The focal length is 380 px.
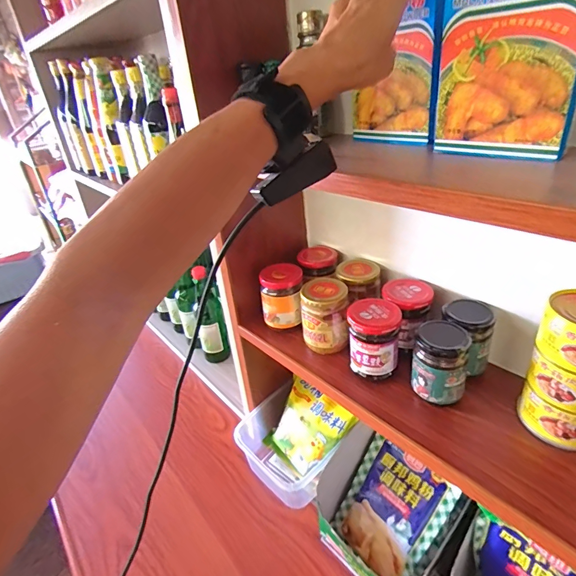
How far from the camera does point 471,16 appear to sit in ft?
0.969

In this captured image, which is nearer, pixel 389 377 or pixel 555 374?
pixel 555 374

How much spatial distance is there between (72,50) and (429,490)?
3.480 ft

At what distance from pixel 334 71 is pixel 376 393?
1.245ft

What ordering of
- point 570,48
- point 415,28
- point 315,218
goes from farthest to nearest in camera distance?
point 315,218 > point 415,28 > point 570,48

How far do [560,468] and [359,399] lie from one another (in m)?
0.212

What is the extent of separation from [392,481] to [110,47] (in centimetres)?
104.9

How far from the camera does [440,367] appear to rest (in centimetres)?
42.1

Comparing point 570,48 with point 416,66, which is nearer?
point 570,48

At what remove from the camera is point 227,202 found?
0.239m

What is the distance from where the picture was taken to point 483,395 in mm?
460

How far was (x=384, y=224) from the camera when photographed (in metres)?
0.564

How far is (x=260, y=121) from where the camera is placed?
0.239 metres

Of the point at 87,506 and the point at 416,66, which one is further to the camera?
the point at 87,506

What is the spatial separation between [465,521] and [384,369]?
0.202 m

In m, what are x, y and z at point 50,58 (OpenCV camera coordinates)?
(-0.574, -0.554, 0.863)

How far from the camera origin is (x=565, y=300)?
364 mm

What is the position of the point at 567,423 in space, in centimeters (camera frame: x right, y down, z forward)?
(27.2, 13.0, 37.8)

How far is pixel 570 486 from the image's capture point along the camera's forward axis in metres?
0.358

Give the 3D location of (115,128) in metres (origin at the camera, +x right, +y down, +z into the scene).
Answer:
(-0.364, -0.336, 0.765)

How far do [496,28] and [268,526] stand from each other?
733 mm

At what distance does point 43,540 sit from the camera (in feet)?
4.311

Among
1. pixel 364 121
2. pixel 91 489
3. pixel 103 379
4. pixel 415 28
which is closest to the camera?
pixel 103 379
